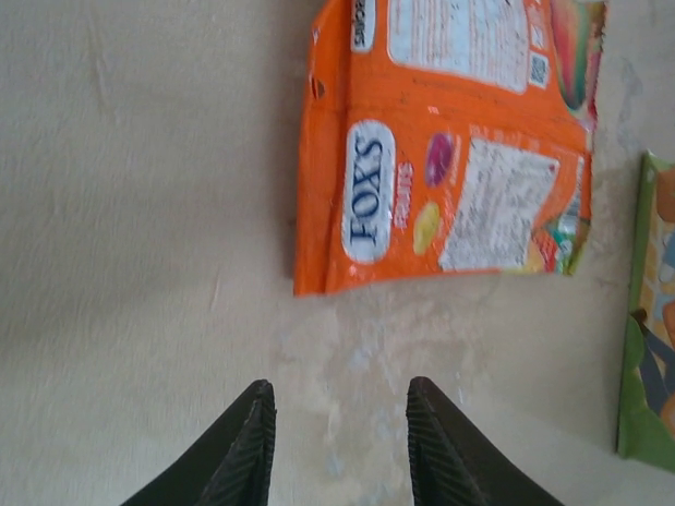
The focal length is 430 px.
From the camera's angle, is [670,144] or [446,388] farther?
[670,144]

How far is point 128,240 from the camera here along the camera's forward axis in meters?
0.115

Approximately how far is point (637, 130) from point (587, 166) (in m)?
0.120

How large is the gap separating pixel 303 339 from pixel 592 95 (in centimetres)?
18.2

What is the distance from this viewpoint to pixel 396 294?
0.169 metres

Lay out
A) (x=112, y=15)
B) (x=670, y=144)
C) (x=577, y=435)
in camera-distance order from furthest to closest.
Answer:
(x=670, y=144)
(x=577, y=435)
(x=112, y=15)

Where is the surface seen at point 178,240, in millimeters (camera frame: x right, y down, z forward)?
(-46, -4, 122)

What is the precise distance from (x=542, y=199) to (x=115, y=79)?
0.168 m

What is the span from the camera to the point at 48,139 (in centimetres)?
10.4

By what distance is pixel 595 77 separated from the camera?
8.16 inches

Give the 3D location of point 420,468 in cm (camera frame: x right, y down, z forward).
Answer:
(1.6, 4.2, 8.2)

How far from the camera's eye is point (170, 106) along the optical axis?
0.119 metres

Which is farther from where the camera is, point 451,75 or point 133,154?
point 451,75

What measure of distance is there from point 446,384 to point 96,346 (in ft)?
0.458

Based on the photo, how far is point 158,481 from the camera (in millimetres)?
56

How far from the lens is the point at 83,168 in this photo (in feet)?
0.355

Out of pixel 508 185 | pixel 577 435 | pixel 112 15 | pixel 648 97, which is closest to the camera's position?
pixel 112 15

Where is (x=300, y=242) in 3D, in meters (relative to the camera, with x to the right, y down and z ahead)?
(-0.011, -0.003, 0.132)

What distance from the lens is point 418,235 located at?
0.148 meters

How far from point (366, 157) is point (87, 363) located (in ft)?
0.322

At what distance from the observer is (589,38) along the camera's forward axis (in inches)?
7.61

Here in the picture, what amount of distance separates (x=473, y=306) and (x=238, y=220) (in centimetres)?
11.9

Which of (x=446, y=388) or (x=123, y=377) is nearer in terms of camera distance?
(x=123, y=377)
